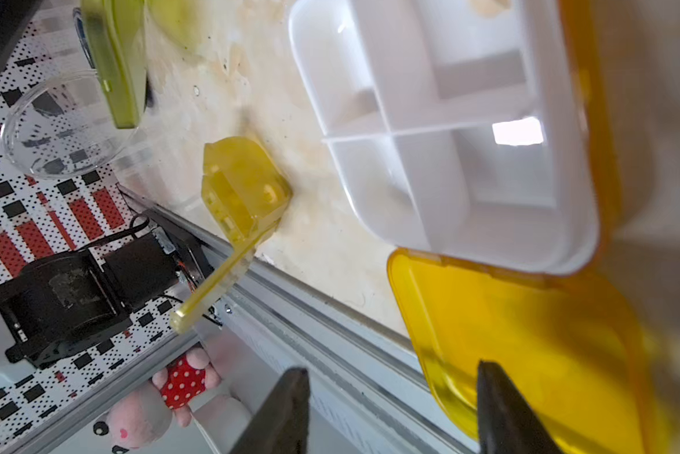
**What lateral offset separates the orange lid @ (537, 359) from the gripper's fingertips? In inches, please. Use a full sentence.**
The arm's lateral step to align the jaws with the orange lid @ (537, 359) is 1.6 in to the right.

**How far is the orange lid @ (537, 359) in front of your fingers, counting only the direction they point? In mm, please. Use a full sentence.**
Ignoring sideways offset, the orange lid @ (537, 359) is ahead of the fingertips along the approach axis by 12 mm.

